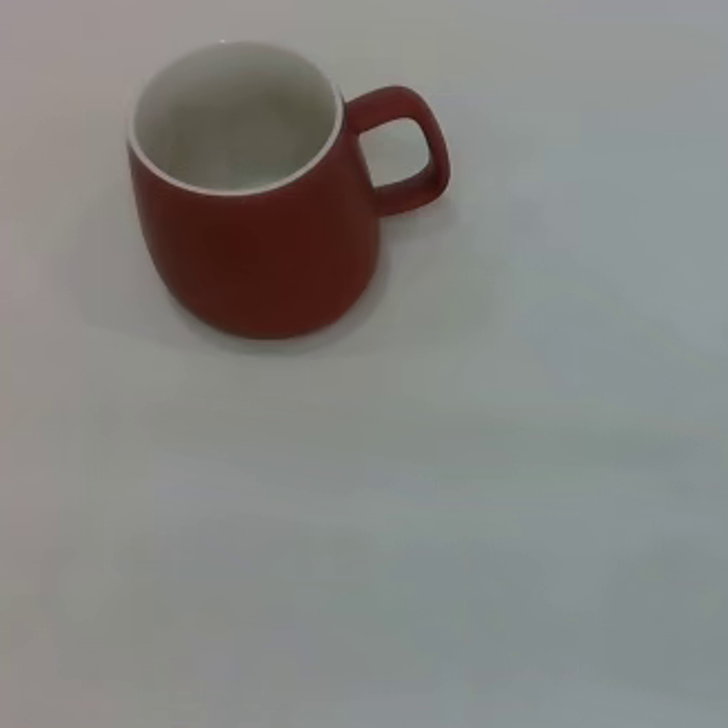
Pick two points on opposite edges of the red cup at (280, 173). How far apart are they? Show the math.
Physical size: about 11.0 cm
Edges: (229, 332), (316, 66)
Size in pixels = sqrt((316 - 229)^2 + (332 - 66)^2) = 280 px
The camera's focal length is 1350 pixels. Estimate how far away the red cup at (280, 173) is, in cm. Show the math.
Depth = focal length * physical size / size in pixels = 1350 * 11.0 / 280 = 53.0 cm
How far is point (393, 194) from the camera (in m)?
0.575
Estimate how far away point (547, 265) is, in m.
0.574
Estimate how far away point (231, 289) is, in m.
0.528
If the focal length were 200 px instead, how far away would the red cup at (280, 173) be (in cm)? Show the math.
Depth = focal length * physical size / size in pixels = 200 * 11.0 / 280 = 7.9 cm
